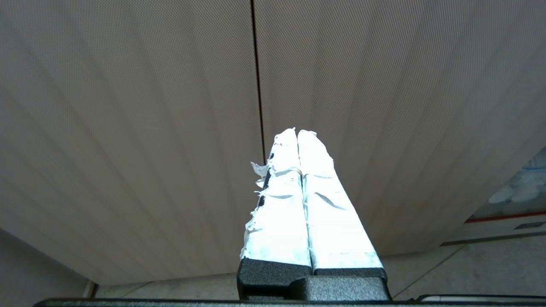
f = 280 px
**Question:** So how far away from us is the ribbed closed door at pixel (128, 128) in this picture? (Unit: inches) A rough figure will do.
**Answer:** 12 inches

**Question:** Find the depth of the point at (450, 48). (Unit: inches) A rough figure will do.
**Answer:** 11 inches

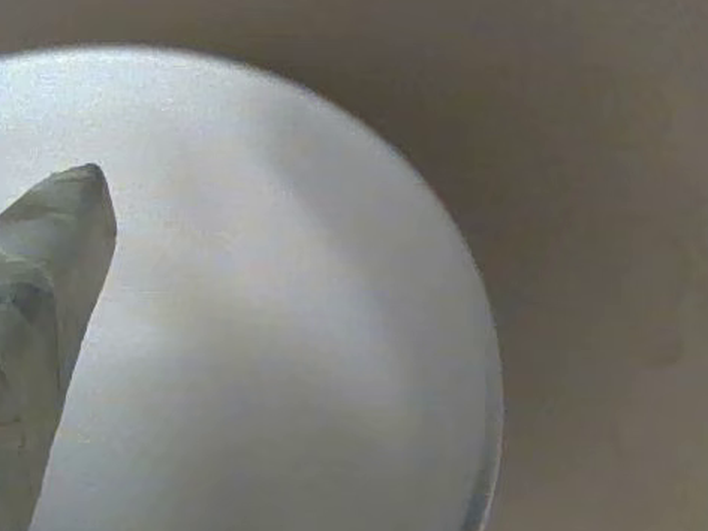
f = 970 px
**Question:** So how far away from us is the point at (428, 68) in this picture? (Unit: inches) A rough figure will do.
**Answer:** 10 inches

**Question:** Find the depth of the point at (635, 259). (Unit: inches) A rough figure will do.
**Answer:** 9 inches

